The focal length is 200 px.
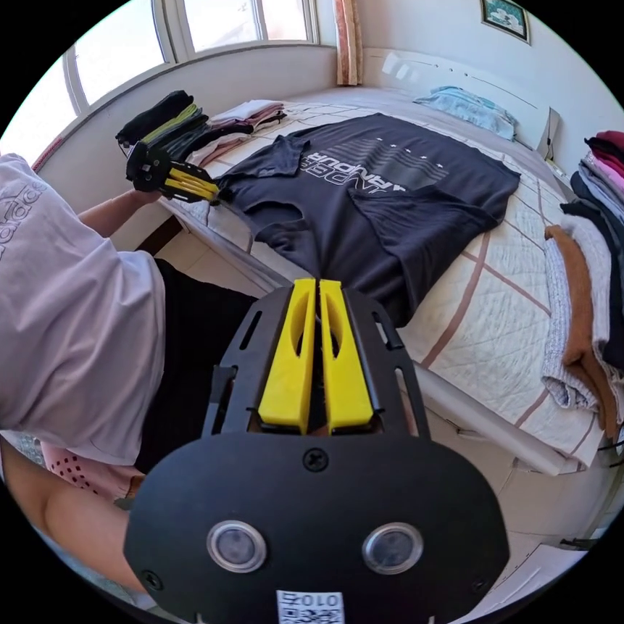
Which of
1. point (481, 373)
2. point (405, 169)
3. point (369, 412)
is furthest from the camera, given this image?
point (405, 169)

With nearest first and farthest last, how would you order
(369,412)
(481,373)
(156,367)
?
(369,412)
(481,373)
(156,367)

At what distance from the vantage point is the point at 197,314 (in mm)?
314

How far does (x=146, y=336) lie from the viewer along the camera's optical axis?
0.237m

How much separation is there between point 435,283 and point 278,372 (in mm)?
246

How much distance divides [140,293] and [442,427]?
3.038ft

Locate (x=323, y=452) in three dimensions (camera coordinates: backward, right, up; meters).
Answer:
(-0.047, 0.003, -0.038)

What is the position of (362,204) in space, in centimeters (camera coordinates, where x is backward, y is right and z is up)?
(-28.2, 7.7, 16.7)

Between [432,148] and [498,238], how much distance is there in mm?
375

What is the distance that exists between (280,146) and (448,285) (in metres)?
0.541

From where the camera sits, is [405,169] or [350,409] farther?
[405,169]

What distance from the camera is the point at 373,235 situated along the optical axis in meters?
0.253

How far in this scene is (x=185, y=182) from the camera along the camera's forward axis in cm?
26.5

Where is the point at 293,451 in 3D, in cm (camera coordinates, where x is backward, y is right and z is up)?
(-4.7, -0.5, -3.7)

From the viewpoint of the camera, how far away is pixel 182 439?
20.9 cm

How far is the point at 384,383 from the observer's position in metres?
0.068

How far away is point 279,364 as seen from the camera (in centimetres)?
7.4

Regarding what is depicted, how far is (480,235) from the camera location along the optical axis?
0.249m

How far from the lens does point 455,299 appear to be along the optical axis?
21.9 centimetres

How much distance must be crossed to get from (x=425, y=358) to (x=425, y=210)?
22.5 centimetres

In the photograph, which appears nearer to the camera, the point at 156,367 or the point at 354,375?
the point at 354,375

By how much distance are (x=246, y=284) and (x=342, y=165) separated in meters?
0.752

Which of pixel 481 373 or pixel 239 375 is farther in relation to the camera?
pixel 481 373
